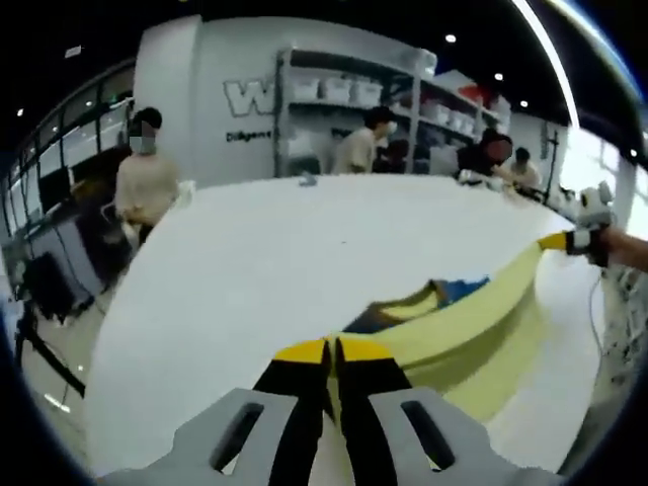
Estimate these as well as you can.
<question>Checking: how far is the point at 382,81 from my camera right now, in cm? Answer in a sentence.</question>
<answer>Seen from the camera, the point at 382,81 lies at a depth of 233.1 cm.</answer>
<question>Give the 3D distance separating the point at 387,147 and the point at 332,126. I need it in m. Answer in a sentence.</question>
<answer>Taking depth into account, the point at 387,147 and the point at 332,126 are 0.754 m apart.</answer>
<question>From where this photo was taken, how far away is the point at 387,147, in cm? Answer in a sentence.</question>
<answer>The point at 387,147 is at a depth of 253.4 cm.</answer>
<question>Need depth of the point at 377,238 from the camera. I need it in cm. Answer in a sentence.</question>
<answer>The point at 377,238 lies at roughly 47.1 cm from the camera.</answer>
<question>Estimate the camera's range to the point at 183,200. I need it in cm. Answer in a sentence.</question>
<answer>The camera sees the point at 183,200 at a depth of 59.5 cm.</answer>
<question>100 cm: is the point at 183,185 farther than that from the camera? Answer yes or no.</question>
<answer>No.</answer>
